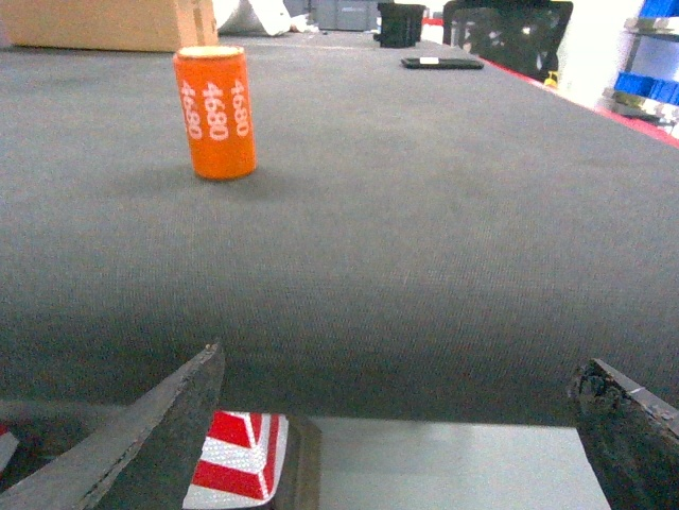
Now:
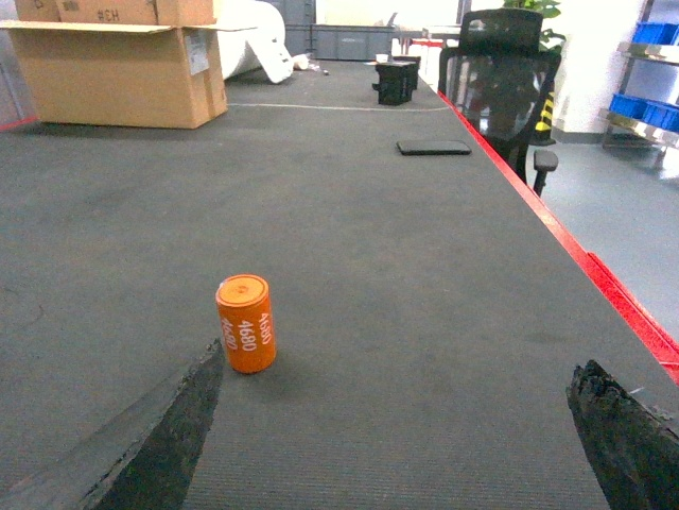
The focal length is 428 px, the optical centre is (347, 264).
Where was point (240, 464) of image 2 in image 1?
[196, 246]
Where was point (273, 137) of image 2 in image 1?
[266, 57]
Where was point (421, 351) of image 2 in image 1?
[444, 169]
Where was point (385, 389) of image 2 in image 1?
[400, 192]
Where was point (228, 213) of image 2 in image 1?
hidden
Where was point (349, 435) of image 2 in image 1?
[352, 224]
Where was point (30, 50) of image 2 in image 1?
out of view
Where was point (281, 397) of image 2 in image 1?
[260, 197]
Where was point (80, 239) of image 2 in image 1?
[31, 103]
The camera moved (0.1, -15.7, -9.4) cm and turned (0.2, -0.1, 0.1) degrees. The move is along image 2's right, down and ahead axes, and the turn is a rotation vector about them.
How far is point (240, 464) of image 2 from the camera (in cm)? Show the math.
In image 1: (196, 246)
Lens distortion: small
Without the rotation = (196, 246) rotated by (-0.2, 0.1, -0.1) degrees = (197, 248)
Shift in y = 248 − 464 = -216 px
Pixels from centre = 248 − 264 = -16 px
Depth = (focal length × move down − pixels from centre × move ahead) / shift = (428 × (-15.7) − (-16) × (-9.4)) / (-216) = (-6719.6 − 150.4) / (-216) = -6870 / (-216) = 31.8 cm
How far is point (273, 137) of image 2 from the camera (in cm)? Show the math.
In image 1: (266, 57)
Lens distortion: small
Without the rotation = (266, 57) rotated by (-0.2, 0.1, -0.1) degrees = (267, 59)
Shift in y = 59 − 137 = -78 px
Pixels from centre = 59 − 264 = -205 px
Depth = (focal length × move down − pixels from centre × move ahead) / shift = (428 × (-15.7) − (-205) × (-9.4)) / (-78) = (-6719.6 − 1927) / (-78) = -8646.6 / (-78) = 110.9 cm
